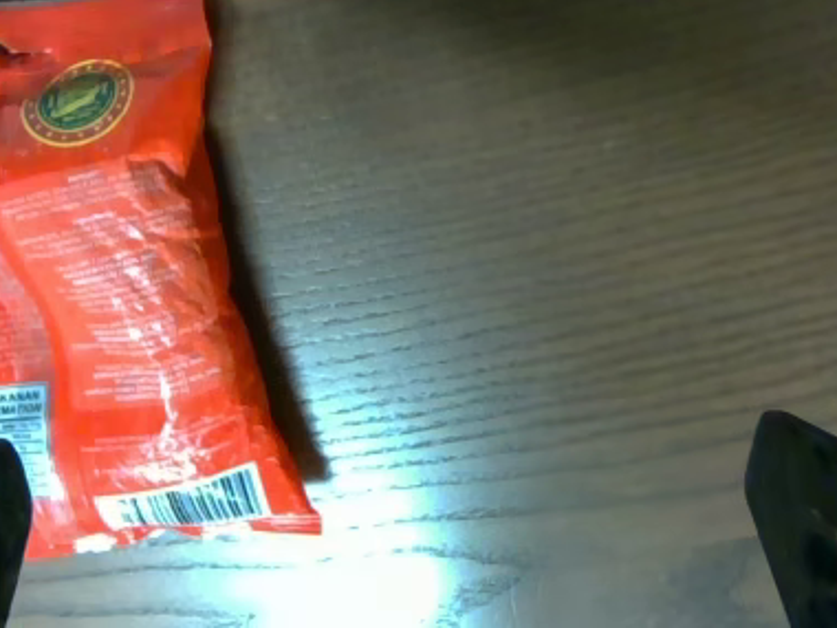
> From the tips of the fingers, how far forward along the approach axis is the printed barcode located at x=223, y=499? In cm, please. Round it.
About 7 cm.
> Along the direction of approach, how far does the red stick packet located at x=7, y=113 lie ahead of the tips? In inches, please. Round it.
4 in ahead.
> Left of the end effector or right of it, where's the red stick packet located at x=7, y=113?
left
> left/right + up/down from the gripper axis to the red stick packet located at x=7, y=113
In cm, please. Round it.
Shift 9 cm to the left and 2 cm up.
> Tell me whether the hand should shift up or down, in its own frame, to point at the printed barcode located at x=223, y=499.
For pointing at the printed barcode located at x=223, y=499, the required vertical shift in the gripper's own frame is down.
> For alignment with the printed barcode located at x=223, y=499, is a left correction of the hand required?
yes
